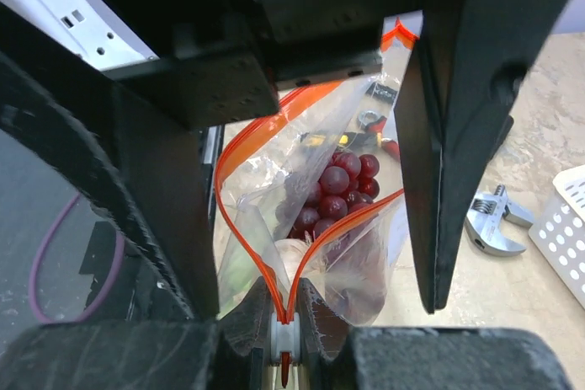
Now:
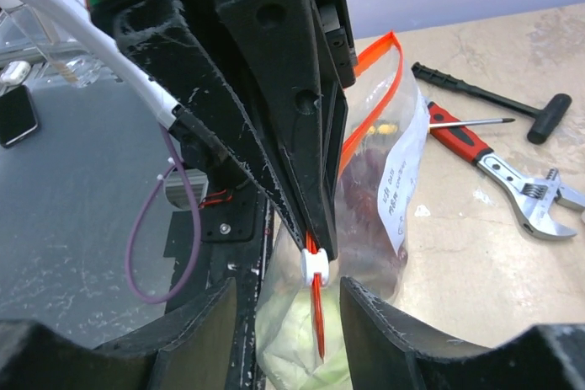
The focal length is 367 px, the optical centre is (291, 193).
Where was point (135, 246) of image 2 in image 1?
[44, 261]
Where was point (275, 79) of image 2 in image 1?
moved
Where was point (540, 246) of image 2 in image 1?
[491, 262]
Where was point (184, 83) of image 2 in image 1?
moved
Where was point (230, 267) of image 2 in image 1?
[159, 285]
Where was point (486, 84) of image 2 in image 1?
hidden
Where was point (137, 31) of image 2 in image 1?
moved
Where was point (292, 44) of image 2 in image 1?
moved
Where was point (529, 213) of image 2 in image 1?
[480, 228]
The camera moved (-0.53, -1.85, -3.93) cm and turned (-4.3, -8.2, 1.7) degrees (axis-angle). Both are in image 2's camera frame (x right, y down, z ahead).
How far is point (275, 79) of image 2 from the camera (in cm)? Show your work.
Same point in image 1: it moved, so can't triangulate
Estimated depth ≈ 11.1 cm
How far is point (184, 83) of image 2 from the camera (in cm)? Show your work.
Same point in image 1: it moved, so can't triangulate
Estimated depth ≈ 11.0 cm
